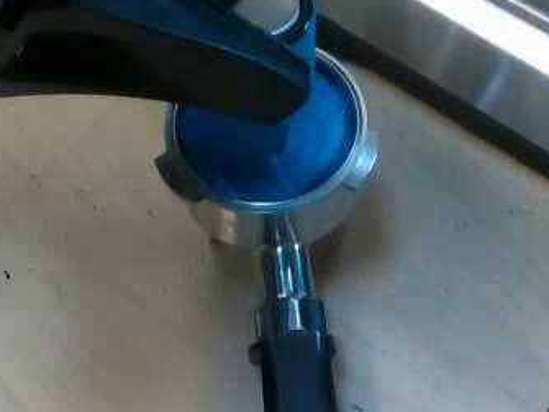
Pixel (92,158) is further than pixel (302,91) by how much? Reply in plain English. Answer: Around 0.114 metres, I think.
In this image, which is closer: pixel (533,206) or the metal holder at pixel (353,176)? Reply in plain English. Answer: the metal holder at pixel (353,176)
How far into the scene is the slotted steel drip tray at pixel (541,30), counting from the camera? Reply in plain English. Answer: Maybe 0.321 metres.
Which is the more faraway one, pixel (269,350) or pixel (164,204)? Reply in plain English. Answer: Pixel (164,204) is the farther one.
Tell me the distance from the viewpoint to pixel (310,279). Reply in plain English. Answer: It's 0.306 metres away.
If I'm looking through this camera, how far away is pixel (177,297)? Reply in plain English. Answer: I'd estimate 0.338 metres.
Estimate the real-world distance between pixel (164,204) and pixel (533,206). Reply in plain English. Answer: The distance is about 0.130 metres.
